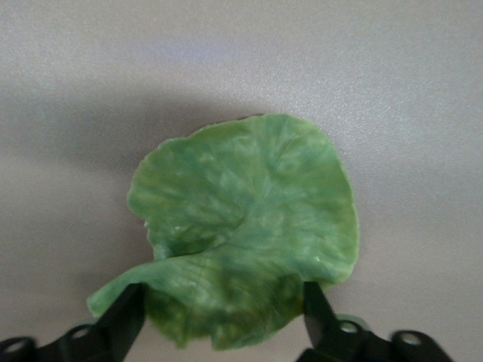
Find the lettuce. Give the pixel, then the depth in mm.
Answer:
<248, 204>, 137 mm
